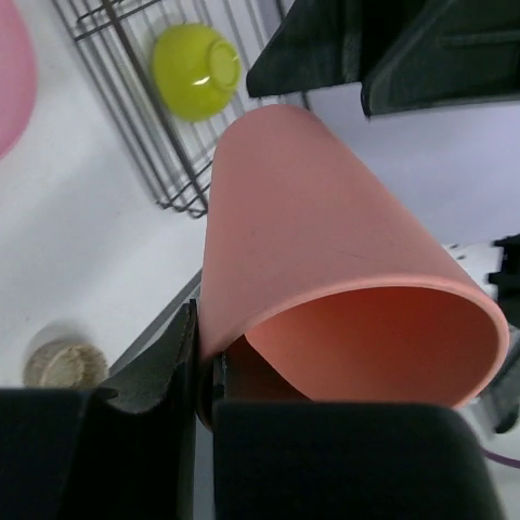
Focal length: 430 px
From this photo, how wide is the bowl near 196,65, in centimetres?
9.9 centimeters
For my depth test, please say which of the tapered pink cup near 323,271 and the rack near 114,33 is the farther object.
The rack
